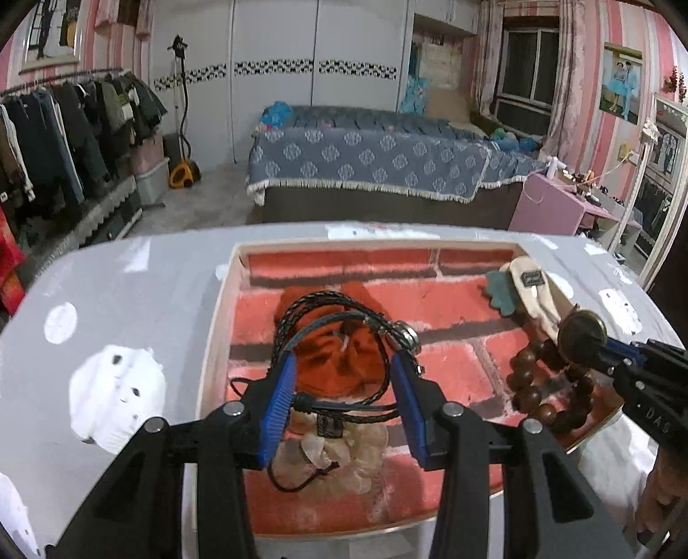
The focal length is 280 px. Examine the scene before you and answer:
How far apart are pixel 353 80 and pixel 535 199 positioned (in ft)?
7.79

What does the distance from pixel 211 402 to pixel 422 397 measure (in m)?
0.13

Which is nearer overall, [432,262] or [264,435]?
[264,435]

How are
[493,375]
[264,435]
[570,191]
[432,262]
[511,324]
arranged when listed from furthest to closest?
[570,191], [432,262], [511,324], [493,375], [264,435]

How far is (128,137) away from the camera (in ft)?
4.29

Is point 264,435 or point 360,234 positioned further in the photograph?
point 360,234

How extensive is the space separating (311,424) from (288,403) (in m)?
0.06

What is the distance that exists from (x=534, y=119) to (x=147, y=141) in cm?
377.7

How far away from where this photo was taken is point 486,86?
2284 mm

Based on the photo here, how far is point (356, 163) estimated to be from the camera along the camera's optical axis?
125.5 cm

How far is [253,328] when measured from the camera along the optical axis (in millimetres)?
215

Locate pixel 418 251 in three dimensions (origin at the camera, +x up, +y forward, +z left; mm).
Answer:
(30, 290, -80)

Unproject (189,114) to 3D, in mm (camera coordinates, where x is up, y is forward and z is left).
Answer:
(1880, 2375, 1746)

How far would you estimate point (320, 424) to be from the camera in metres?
0.14

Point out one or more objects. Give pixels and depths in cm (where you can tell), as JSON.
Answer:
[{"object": "dark wooden bead bracelet", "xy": [535, 379]}, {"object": "shallow white-walled box", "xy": [224, 304], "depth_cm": 20.1}, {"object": "black braided cord bracelet", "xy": [323, 311]}, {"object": "grey cloth", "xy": [140, 304], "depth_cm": 21.7}, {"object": "round metal charm", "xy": [405, 334], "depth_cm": 14.0}]

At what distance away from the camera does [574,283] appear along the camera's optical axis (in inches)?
11.57

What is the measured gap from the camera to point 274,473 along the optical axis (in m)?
0.13

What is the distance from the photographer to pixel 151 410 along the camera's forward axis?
143 millimetres
